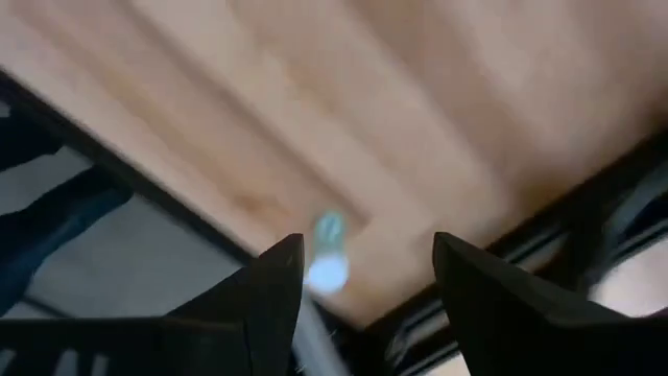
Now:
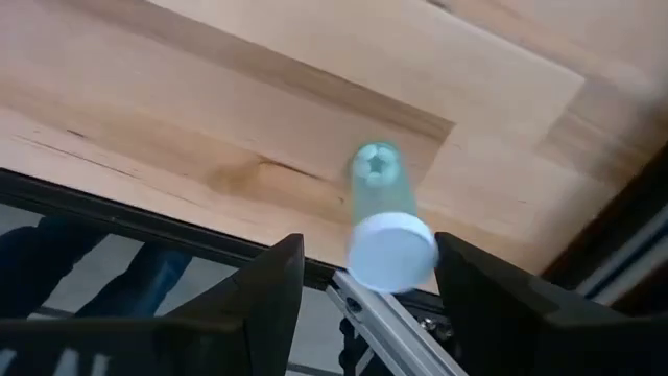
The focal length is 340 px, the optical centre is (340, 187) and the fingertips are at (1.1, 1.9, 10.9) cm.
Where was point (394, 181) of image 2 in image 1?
[333, 241]
